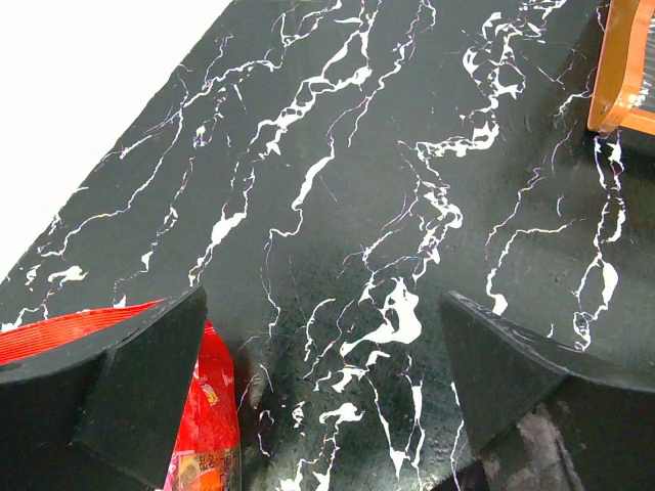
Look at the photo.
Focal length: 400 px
Is the spot at pixel (123, 418) less than 19 centimetres from the camera?
Answer: Yes
Find the depth of the spot at pixel (114, 404). (in centimeters) No need to be exact. Digits only.
Answer: 8
What depth does the camera see the spot at pixel (13, 271) at? (in centimeters) No need to be exact. Digits only.
Answer: 25
closer one? the spot at pixel (267, 294) / the spot at pixel (233, 435)
Answer: spot at pixel (233, 435)
Is the distance from the camera to the spot at pixel (453, 427) smaller than the distance from the camera to the spot at pixel (298, 30)?
Answer: Yes
